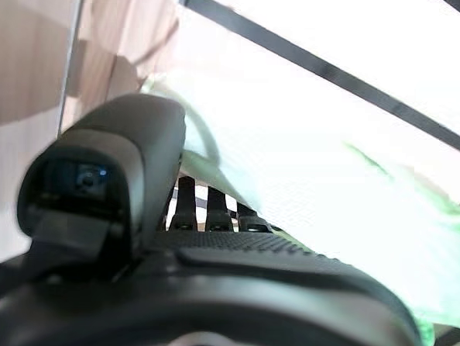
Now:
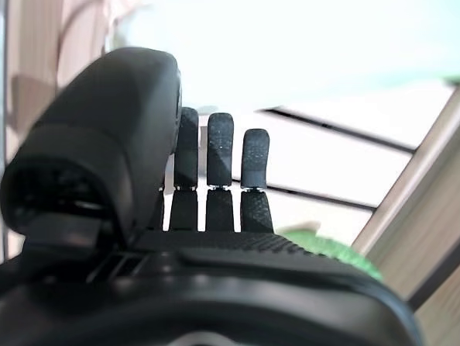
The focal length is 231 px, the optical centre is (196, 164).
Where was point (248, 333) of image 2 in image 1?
on the gripper
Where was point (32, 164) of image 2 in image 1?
on the gripper
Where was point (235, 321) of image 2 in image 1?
on the gripper
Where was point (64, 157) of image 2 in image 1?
on the gripper
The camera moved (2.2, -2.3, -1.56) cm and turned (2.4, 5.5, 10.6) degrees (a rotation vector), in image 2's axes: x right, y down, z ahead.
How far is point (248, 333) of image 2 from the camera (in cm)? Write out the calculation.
Match in image 1: it moves with the camera, so can't triangulate
Estimated depth ≈ 4.3 cm
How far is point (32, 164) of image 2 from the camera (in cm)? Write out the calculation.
Match in image 1: it moves with the camera, so can't triangulate
Estimated depth ≈ 4.7 cm
